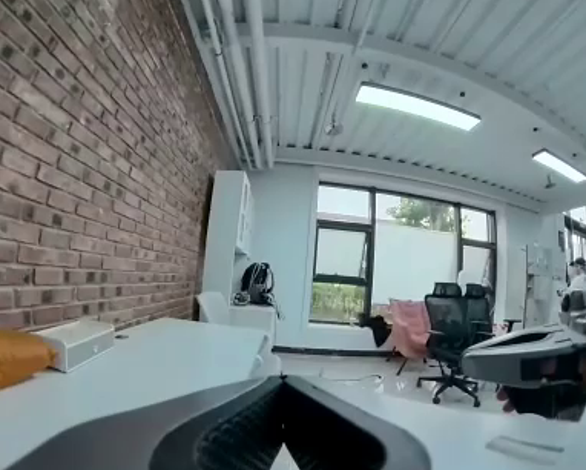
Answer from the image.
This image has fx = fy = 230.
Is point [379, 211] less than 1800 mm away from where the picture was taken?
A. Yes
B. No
B. No
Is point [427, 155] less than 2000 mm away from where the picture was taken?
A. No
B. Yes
A. No
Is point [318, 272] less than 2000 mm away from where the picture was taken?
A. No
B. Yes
A. No
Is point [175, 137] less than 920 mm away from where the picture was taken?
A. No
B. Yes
A. No
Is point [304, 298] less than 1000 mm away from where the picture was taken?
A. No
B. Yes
A. No
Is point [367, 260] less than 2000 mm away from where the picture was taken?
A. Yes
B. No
B. No
